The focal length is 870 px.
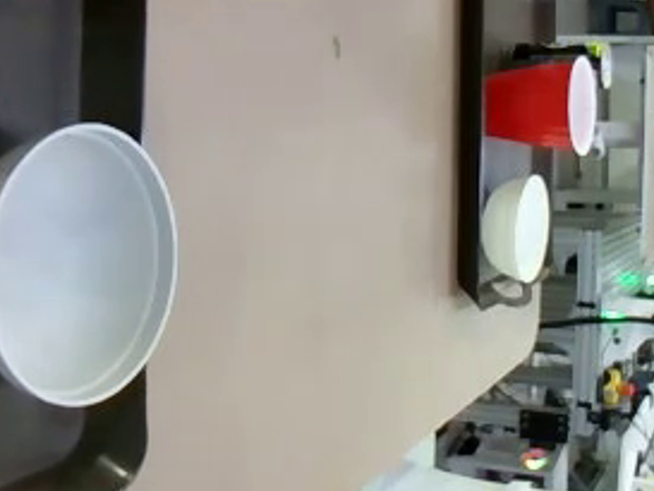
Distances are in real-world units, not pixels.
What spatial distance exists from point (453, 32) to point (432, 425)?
0.388 m

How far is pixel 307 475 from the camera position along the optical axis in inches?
24.56

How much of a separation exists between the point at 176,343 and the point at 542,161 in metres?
0.723

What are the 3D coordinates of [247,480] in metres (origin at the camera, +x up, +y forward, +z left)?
(-0.153, 0.554, 0.053)

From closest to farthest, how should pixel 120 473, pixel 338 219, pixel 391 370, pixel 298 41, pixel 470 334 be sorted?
pixel 120 473
pixel 298 41
pixel 338 219
pixel 391 370
pixel 470 334

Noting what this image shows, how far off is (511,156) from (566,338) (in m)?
1.718

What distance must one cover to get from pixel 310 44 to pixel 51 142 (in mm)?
296

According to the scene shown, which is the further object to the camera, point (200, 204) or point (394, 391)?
point (394, 391)

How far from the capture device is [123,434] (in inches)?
16.38

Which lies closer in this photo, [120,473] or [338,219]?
[120,473]

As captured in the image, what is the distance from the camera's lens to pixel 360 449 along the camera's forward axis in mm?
700

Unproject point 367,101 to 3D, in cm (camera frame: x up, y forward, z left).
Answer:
(11.2, 67.1, -3.1)

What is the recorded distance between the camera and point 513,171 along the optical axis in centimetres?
101.2

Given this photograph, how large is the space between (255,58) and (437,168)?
31.7cm

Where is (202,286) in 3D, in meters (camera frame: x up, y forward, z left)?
(-0.024, 0.500, 0.072)

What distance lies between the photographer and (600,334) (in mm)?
2440

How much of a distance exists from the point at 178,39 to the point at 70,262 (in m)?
0.151

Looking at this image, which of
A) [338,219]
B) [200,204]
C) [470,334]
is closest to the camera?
[200,204]

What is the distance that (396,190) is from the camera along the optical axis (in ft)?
2.397

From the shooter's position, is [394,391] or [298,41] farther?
[394,391]

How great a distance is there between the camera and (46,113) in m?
0.380

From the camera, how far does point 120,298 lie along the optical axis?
38.5cm

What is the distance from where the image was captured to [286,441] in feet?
1.949
